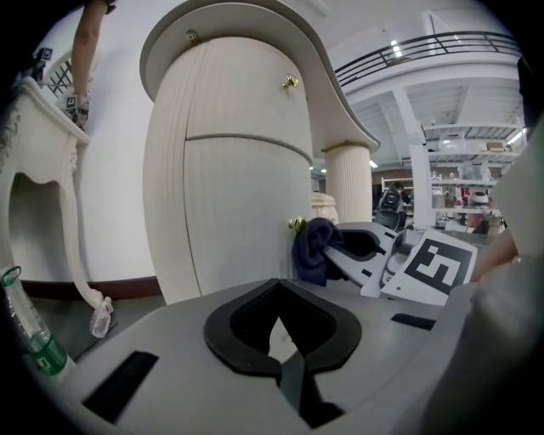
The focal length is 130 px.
From this vantage point, how far off is the spot at 222,200? Tell me briefly. Answer: Its depth is about 136 mm.
How far apart are the spot at 320,305 and the spot at 230,126 in real space, point to point? Tell me briefly. Answer: About 185 mm.
From where this photo was taken, how far away is the spot at 360,302? Tell me briefly. Answer: It's about 63 mm away.
What's the distance to the spot at 384,263 from the camera position? Tell me briefly. Answer: Estimated at 117 mm.
